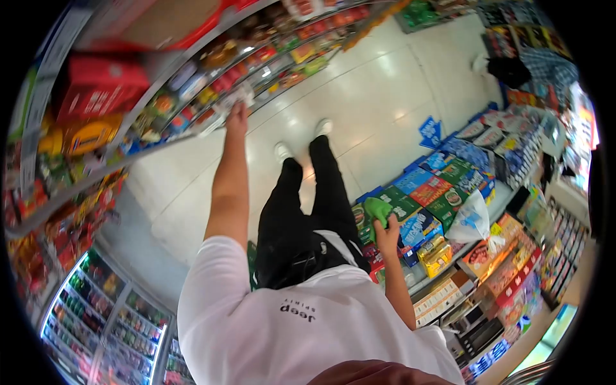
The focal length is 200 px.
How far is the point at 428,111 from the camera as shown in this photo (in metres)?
1.291

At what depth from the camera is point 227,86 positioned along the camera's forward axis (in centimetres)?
45.3

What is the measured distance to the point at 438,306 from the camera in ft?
2.379

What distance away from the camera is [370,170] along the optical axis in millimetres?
1464

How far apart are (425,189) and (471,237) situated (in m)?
0.479

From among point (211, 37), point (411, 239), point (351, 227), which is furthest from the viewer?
point (411, 239)

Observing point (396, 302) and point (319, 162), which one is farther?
point (319, 162)

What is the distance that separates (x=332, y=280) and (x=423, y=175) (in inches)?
50.09

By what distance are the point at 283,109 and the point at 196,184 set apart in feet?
2.796

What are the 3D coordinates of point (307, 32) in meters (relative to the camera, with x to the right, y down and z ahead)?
(0.012, -0.446, 0.405)

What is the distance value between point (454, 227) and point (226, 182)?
1.083 meters

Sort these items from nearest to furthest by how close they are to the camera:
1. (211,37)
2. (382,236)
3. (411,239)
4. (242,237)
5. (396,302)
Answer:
(211,37), (242,237), (396,302), (382,236), (411,239)

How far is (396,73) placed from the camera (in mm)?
1125

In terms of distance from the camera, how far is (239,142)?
0.477m

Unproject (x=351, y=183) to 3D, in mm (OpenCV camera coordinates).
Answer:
(379, -88, 1514)

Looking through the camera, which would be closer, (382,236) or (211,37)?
(211,37)

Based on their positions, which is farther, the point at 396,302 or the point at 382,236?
the point at 382,236

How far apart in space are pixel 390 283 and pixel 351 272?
14.8cm

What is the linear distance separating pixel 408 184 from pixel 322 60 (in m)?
1.022

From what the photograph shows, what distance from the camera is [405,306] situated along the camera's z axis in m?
0.400

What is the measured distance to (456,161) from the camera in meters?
1.123

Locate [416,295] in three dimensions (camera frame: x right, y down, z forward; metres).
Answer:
(0.660, 0.586, 0.899)

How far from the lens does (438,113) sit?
4.203 ft
